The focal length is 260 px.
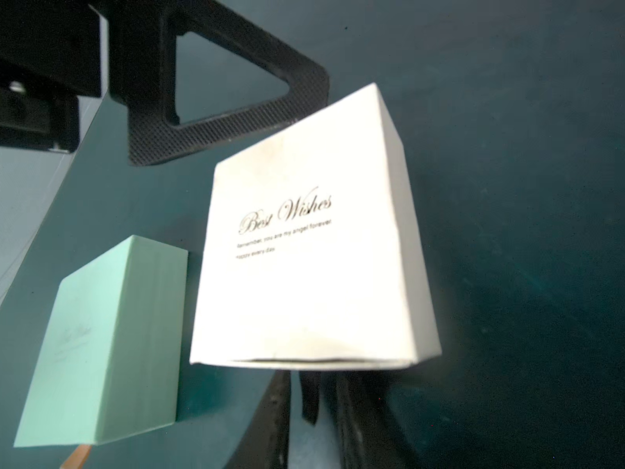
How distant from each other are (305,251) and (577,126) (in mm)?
102

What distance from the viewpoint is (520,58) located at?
0.361ft

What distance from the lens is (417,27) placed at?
0.468 feet

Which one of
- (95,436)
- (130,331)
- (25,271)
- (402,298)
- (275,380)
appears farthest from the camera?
(25,271)

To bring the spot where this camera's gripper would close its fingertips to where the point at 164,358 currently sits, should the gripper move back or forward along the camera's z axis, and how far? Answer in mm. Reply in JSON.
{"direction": "forward", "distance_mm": 50}

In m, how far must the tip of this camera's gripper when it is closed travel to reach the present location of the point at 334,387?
0.017

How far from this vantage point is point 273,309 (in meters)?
0.084

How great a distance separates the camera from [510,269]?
0.294 ft

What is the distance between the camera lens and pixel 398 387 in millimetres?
95

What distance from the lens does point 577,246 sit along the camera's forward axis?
0.273 feet

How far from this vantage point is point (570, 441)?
7.2 cm

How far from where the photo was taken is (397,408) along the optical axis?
93mm

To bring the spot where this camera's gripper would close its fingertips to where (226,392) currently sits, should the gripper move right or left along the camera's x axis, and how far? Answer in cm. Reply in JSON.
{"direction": "left", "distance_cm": 4.1}

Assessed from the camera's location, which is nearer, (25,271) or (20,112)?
(20,112)

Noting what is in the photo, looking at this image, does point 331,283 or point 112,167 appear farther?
point 112,167

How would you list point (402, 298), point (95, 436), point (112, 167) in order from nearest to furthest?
1. point (402, 298)
2. point (95, 436)
3. point (112, 167)

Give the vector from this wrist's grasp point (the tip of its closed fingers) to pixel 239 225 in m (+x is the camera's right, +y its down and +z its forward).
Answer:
(-0.027, -0.053, 0.010)

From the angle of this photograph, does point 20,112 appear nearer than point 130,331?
Yes

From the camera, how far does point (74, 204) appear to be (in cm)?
35.3

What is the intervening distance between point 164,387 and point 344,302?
0.419ft

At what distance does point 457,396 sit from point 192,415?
0.416 feet

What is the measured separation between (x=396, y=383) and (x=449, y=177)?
0.077m

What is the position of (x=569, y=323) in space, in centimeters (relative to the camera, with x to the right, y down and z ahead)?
(7.5, 2.4, 7.9)

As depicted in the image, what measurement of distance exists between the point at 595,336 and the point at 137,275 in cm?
19.4

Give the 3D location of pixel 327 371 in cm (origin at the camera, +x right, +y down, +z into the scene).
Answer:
(0.6, 5.3, 10.9)

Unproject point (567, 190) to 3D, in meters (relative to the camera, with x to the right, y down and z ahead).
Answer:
(0.084, -0.014, 0.089)

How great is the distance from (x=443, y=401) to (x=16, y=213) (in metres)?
0.599
